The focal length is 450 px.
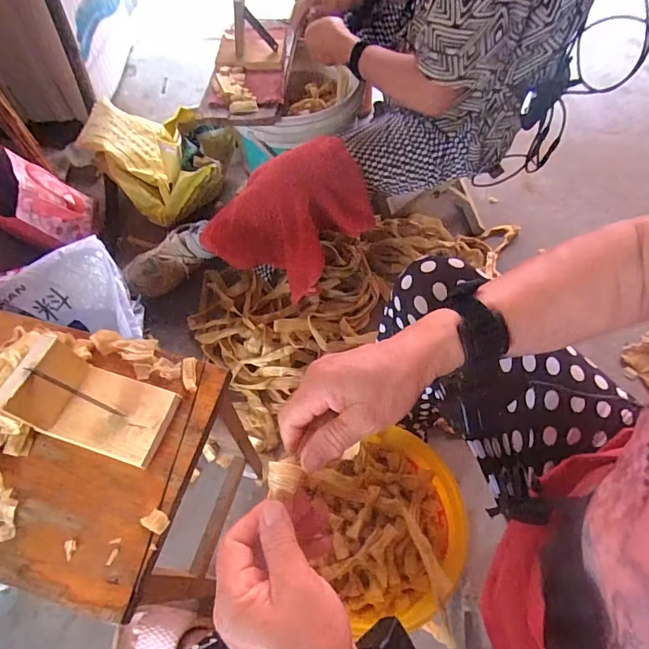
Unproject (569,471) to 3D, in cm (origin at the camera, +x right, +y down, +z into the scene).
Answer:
(20.4, 12.3, 37.9)

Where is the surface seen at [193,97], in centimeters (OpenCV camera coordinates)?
(-41.3, -71.7, 141.8)

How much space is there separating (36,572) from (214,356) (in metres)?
0.611

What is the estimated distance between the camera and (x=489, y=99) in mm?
836

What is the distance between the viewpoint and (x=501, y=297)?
0.336 meters

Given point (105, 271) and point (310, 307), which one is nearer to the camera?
point (105, 271)

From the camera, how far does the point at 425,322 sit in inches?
13.25

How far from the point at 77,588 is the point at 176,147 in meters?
0.880

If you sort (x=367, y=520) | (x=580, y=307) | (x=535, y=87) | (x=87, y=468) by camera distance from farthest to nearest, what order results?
1. (x=535, y=87)
2. (x=367, y=520)
3. (x=87, y=468)
4. (x=580, y=307)

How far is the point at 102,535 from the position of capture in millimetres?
402

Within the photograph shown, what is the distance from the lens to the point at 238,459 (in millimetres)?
692

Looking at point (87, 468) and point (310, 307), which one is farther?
point (310, 307)

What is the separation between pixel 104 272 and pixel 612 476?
2.914 ft

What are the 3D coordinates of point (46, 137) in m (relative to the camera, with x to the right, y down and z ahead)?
(-0.747, -0.503, 1.205)

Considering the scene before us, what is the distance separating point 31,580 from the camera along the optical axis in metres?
0.385

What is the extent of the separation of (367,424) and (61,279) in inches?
32.46

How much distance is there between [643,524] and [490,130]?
828 mm

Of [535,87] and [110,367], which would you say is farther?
[535,87]

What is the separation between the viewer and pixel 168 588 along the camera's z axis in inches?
19.92

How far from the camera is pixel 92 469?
0.431m

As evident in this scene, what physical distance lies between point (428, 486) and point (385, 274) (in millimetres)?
595

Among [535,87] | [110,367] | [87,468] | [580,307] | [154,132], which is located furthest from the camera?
[154,132]

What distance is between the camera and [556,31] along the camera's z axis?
29.46 inches
